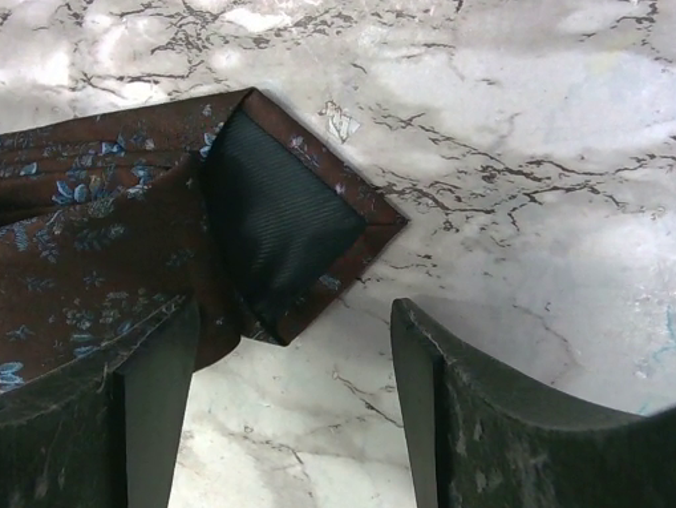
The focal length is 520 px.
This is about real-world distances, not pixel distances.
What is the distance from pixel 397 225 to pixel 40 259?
92mm

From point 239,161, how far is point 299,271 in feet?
0.121

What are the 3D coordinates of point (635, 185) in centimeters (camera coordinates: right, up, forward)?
(6.9, 1.6, 12.2)

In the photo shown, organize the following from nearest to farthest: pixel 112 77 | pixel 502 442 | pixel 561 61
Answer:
pixel 502 442, pixel 561 61, pixel 112 77

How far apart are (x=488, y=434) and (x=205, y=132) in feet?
0.387

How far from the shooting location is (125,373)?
0.299 feet

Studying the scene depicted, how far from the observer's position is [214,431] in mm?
197

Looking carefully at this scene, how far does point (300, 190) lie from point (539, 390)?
0.087 meters

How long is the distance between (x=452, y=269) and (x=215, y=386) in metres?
0.099

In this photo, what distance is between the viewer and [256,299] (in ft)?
0.524

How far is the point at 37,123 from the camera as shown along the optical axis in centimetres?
18.4

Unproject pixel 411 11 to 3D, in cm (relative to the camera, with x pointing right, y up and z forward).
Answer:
(1.8, 6.0, 12.8)

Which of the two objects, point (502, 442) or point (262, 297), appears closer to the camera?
point (502, 442)

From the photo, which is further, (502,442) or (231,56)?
(231,56)

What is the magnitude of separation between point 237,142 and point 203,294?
4.5cm

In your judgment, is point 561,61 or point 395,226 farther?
point 395,226

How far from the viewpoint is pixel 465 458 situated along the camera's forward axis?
0.254 feet

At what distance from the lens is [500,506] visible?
0.211ft

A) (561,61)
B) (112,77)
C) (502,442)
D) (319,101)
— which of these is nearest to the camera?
(502,442)

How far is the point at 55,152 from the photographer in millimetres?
163

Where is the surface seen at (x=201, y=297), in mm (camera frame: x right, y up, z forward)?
(-38, -12, 145)

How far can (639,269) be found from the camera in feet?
0.416

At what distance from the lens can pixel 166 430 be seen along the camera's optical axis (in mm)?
113
